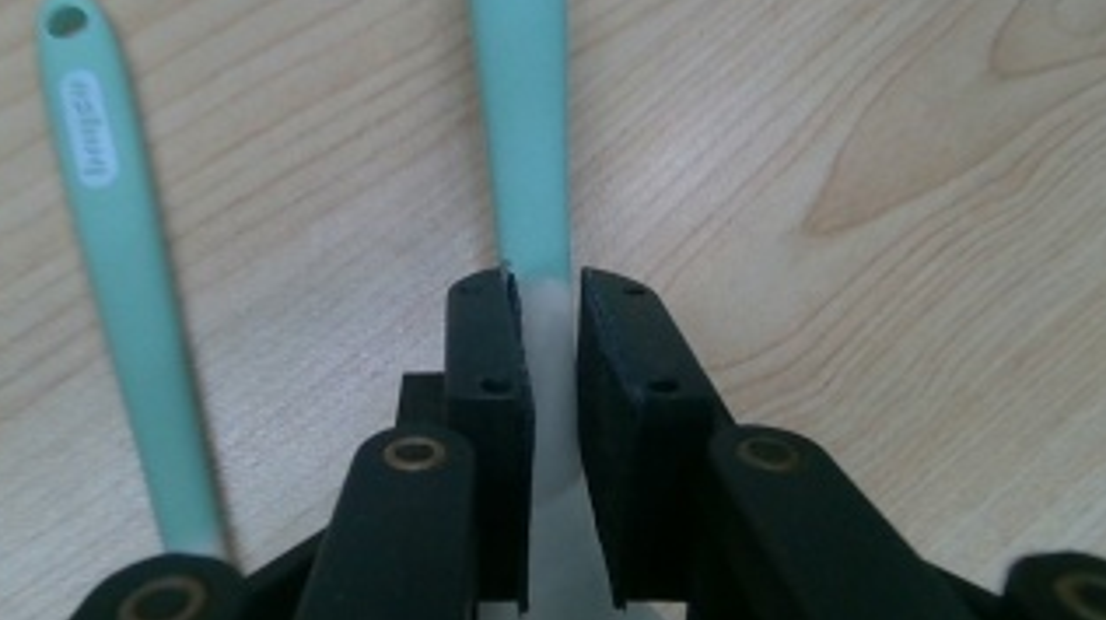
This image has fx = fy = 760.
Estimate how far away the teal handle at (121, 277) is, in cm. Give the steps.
True size: about 1.3 cm
Edge pixels: (94, 284), (169, 266)
Apparent size = sqrt((169 - 94)^2 + (284 - 266)^2) = 77 px
Depth = focal length * true size / apparent size = 760 * 1.3 / 77 = 12.8 cm
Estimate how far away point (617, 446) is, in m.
0.081
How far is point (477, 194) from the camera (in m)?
0.144
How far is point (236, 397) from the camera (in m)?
0.132
